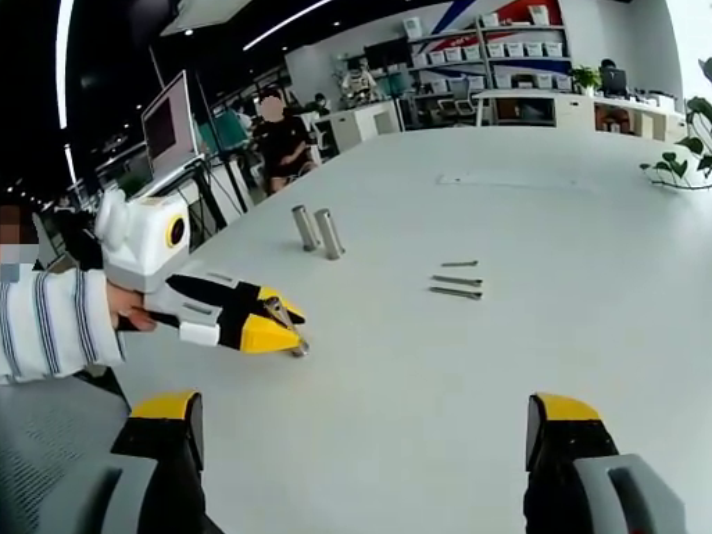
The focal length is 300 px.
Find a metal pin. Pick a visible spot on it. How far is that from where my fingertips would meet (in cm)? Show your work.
Where the fingertips would meet: pixel (359, 403), depth ~ 12.5 cm
Metal pin: pixel (324, 217), depth ~ 35.4 cm
Ahead = object depth - fingertip depth = 35.4 - 12.5 = 22.9 cm
Right of the fingertips ~ -3.7 cm
Down from the fingertips ~ -12.5 cm
Straight-line distance = sqrt(ahead**2 + right**2 + down**2) = sqrt(22.9**2 + (-3.7)**2 + (-12.5)**2) = 26.4 cm
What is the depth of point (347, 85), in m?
4.184
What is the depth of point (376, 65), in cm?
330.9
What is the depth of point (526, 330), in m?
0.207
